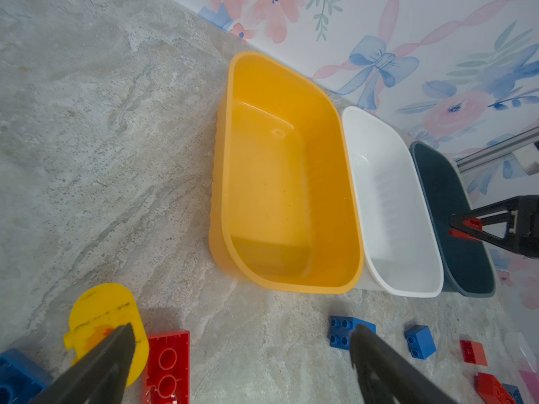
Q: Suppose the robot wants the blue lego at 12,379 dead centre in its view. Should it rotate the camera right or left?
A: Left.
Q: Camera's-eye view: which sideways move, left or right, would risk hitting the blue lego at 12,379?
A: Left.
Q: If the camera wanted to lean toward the red lego at 169,354, which way would it lean, right or left?
A: Left.
